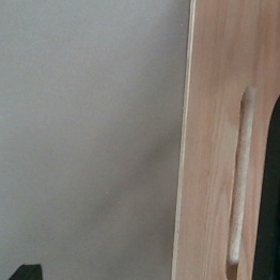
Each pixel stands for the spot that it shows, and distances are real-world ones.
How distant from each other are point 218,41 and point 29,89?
0.524ft

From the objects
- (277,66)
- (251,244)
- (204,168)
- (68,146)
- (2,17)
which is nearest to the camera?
(277,66)

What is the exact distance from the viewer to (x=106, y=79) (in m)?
0.35

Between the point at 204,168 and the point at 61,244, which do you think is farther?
the point at 61,244

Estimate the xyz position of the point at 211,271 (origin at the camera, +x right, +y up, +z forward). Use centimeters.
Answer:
(4.9, -8.8, 28.0)

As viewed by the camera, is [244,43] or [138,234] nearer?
[244,43]

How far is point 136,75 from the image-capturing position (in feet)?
1.15

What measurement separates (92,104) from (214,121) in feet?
0.38

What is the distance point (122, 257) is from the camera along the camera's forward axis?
0.39 meters

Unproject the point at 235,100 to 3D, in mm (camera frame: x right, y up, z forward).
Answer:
(57, 23, 240)

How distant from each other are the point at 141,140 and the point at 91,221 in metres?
0.08

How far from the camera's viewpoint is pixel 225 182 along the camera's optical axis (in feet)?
0.84

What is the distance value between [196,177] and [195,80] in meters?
0.08

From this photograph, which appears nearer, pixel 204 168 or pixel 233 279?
pixel 233 279

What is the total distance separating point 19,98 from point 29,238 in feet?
0.40

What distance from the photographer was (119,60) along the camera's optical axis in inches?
13.63

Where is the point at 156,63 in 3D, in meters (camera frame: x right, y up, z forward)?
(0.014, 0.065, 0.351)

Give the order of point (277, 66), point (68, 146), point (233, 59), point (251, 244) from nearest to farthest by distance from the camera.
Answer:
1. point (277, 66)
2. point (251, 244)
3. point (233, 59)
4. point (68, 146)

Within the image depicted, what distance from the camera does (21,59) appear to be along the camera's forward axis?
337 millimetres

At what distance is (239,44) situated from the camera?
0.23 metres

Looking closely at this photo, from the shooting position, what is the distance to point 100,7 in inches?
13.17

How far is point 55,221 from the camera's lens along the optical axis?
37.2 centimetres

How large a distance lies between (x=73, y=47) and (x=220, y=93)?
13.6 centimetres
